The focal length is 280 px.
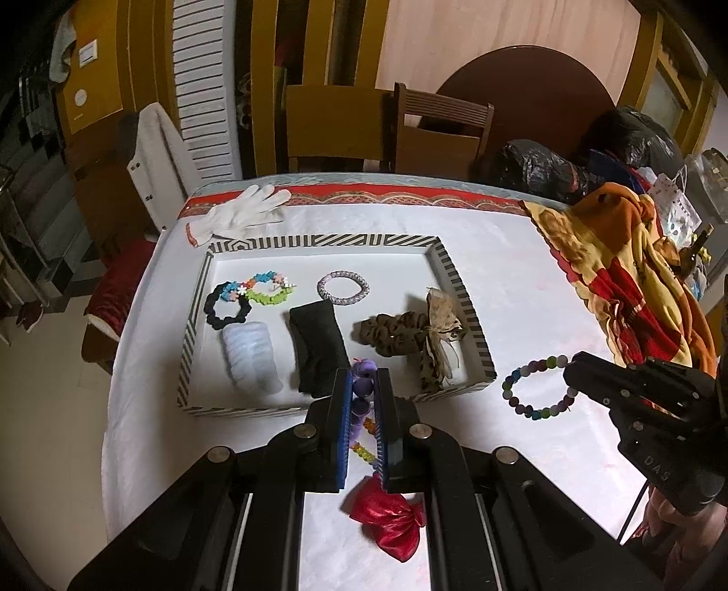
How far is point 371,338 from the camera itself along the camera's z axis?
307 mm

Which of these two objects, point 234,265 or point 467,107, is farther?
point 467,107

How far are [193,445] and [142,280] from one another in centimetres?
29.3

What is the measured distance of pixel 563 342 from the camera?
1.186 feet

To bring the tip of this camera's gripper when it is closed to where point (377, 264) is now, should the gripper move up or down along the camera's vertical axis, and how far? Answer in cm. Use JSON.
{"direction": "up", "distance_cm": 9.2}

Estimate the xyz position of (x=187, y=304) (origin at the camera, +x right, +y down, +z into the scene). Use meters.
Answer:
(-0.236, -0.001, 0.318)

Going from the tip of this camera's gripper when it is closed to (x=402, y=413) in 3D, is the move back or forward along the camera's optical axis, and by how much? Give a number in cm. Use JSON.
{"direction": "back", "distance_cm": 4.4}

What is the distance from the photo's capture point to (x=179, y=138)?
2.065 feet

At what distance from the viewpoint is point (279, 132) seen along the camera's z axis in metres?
0.851

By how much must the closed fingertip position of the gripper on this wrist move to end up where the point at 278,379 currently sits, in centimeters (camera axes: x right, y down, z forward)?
(-8.4, 3.7, 12.5)

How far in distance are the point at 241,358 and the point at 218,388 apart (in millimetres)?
53

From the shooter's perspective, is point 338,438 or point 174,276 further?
point 174,276

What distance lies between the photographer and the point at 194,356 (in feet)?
0.866

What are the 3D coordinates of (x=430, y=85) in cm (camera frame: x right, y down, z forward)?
(26.5, -88.7, 84.6)

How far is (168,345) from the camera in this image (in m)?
0.280

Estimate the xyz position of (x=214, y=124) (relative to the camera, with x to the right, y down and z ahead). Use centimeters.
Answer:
(-53.6, -64.4, 73.7)

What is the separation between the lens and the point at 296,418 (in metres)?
0.258

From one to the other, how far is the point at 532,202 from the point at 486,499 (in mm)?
788

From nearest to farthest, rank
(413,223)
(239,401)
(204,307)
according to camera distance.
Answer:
1. (239,401)
2. (204,307)
3. (413,223)

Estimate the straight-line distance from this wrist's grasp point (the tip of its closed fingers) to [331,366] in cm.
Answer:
14.2

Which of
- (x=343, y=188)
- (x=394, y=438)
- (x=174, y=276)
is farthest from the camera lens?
(x=343, y=188)

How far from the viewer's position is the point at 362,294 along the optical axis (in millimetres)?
356

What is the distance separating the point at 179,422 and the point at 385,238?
352 mm

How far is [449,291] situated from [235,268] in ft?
0.976

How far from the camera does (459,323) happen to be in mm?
335

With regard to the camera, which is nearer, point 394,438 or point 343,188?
point 394,438

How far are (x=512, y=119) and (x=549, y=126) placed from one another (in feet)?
0.850
